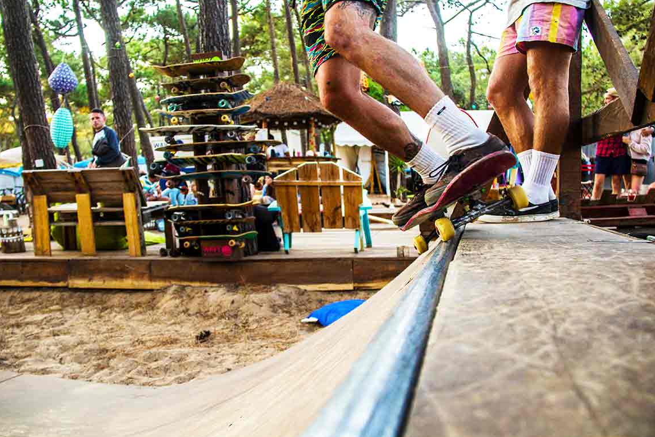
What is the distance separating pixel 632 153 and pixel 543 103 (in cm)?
598

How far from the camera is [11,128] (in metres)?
42.9

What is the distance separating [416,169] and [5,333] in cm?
383

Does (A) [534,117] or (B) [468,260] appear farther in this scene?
(A) [534,117]

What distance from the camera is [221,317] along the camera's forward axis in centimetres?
439

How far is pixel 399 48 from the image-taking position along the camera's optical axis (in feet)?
6.84

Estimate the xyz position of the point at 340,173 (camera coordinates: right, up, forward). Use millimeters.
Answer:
(144, 488, 5269)

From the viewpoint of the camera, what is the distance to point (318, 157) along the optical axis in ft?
47.5

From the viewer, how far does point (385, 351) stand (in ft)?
1.76

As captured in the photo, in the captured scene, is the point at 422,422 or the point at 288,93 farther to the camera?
the point at 288,93

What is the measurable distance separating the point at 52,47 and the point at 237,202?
1301 inches

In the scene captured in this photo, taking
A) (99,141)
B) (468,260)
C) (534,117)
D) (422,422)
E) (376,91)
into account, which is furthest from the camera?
(376,91)

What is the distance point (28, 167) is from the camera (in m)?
12.2

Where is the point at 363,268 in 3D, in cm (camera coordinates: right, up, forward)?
(35, -49, 477)

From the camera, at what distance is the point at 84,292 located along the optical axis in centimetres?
547

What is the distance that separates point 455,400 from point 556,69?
254 cm

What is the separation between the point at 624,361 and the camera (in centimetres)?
48

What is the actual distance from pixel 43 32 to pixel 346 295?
28599 mm

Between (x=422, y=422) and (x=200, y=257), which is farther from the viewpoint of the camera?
(x=200, y=257)

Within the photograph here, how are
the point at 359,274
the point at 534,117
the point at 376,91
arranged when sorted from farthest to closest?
the point at 376,91
the point at 359,274
the point at 534,117

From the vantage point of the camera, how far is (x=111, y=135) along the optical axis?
24.6 ft

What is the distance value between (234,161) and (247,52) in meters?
27.4

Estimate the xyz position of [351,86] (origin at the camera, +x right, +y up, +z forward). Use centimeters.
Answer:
(12, 65, 240)
